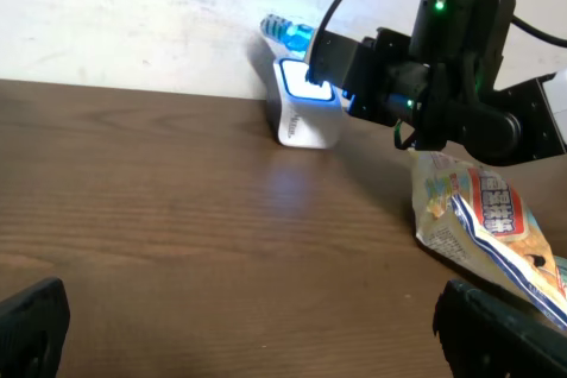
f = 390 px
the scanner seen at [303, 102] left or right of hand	right
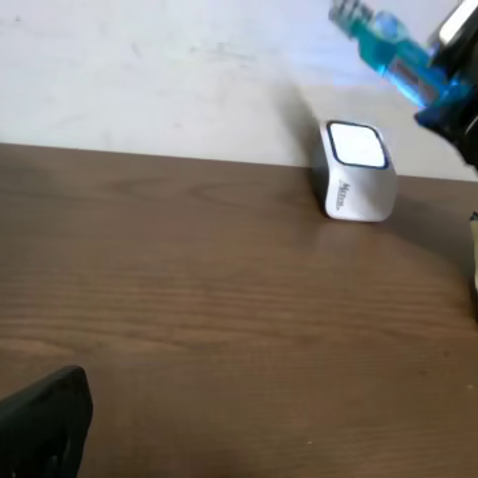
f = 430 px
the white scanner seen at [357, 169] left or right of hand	right
